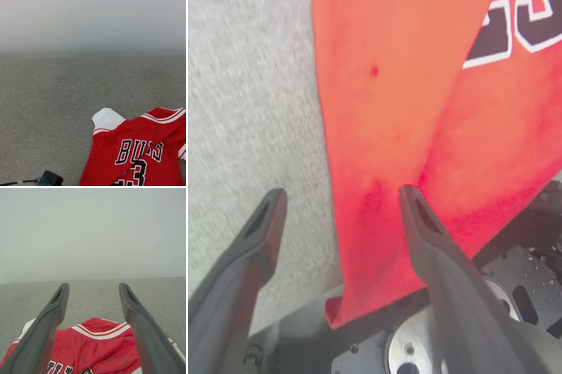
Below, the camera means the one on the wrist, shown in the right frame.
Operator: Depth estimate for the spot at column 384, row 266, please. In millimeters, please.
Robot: about 147 millimeters
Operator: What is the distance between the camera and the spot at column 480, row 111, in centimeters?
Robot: about 15.4 centimeters
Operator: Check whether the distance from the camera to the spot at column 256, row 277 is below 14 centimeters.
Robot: yes
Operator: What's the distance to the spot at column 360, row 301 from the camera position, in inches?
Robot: about 5.9 inches
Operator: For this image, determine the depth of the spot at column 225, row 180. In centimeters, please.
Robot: about 11.7 centimeters
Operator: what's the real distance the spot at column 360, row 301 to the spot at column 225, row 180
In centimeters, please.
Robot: about 9.1 centimeters
